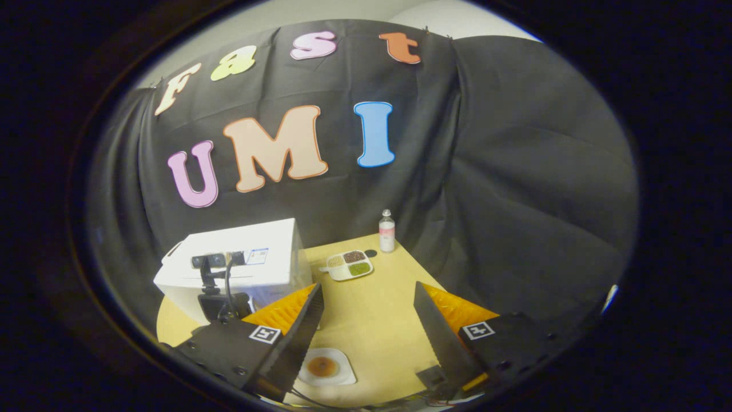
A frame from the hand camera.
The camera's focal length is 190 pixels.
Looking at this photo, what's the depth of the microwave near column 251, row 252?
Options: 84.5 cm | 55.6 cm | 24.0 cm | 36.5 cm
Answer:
36.5 cm
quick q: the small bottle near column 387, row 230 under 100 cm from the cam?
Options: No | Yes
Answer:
Yes
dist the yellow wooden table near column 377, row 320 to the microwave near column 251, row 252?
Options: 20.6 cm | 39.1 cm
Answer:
39.1 cm
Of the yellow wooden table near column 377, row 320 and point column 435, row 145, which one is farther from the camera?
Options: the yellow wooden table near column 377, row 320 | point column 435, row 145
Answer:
point column 435, row 145
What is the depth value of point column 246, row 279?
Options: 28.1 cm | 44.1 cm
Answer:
28.1 cm
